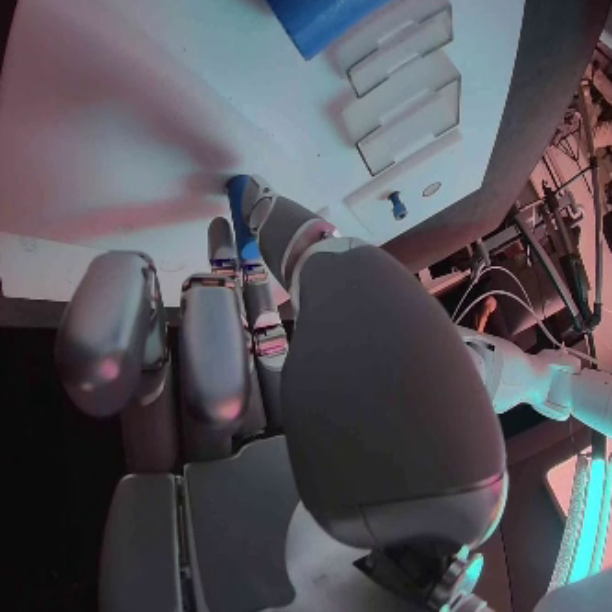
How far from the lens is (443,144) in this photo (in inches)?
6.51

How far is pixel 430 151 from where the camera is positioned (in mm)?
170

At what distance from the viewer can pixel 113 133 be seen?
0.09 metres

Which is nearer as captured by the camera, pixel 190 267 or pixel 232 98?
pixel 232 98

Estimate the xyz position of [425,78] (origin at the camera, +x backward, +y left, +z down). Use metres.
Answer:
(-0.095, -0.061, -0.092)

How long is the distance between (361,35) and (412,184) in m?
0.15

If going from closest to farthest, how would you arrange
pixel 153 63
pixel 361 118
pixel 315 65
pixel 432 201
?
pixel 153 63
pixel 315 65
pixel 361 118
pixel 432 201

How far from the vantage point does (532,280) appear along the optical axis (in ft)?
3.61

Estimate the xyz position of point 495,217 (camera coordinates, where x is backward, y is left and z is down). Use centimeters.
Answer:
(-46.2, -44.2, -15.9)

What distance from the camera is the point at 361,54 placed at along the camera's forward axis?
0.274 feet

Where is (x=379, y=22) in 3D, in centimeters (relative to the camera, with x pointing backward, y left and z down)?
(-7.4, -3.1, -9.5)

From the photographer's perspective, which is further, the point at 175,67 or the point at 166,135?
the point at 166,135

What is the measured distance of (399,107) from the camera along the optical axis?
0.11m

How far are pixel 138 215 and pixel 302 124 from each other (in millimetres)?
115

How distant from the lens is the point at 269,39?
0.257 feet

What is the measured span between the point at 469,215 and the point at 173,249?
45.9 centimetres

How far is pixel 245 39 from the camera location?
0.07 metres

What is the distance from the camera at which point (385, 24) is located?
75 mm

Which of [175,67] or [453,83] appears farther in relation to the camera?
[453,83]

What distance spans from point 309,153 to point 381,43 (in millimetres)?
74

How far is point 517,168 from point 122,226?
1.521 feet

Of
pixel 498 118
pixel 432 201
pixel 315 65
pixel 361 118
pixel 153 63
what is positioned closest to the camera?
pixel 153 63

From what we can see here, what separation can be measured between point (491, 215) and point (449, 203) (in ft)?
0.88
